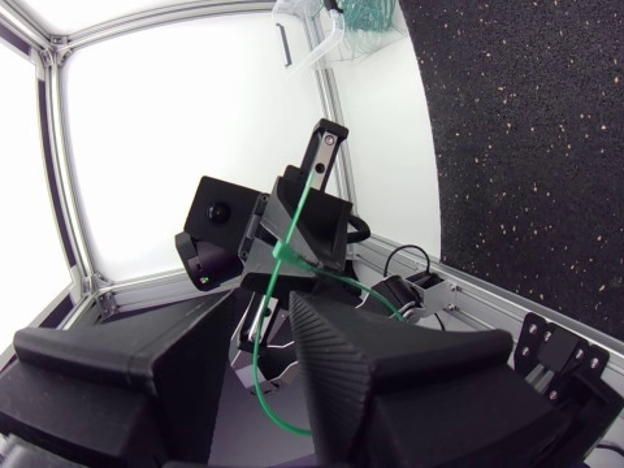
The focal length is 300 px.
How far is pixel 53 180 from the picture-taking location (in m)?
0.53

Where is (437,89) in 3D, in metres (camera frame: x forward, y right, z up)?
(0.417, 0.217, 0.233)

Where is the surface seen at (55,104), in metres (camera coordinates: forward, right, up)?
(0.485, -0.644, 0.332)

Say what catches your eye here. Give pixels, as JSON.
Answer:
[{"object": "tie", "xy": [281, 260]}]

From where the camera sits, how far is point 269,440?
1079 millimetres

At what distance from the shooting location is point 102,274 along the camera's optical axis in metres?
0.65

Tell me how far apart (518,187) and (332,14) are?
1.177ft

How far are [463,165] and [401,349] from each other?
459 millimetres

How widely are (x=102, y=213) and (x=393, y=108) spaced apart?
750 mm

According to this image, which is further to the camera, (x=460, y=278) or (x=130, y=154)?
(x=130, y=154)

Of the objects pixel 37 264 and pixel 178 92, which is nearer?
pixel 37 264

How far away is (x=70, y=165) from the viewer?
1.855 ft

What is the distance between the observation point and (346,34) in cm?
41.0

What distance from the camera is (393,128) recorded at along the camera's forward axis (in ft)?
1.91

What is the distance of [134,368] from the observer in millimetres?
35

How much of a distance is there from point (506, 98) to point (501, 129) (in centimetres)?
4.6

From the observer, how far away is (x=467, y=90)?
362 mm
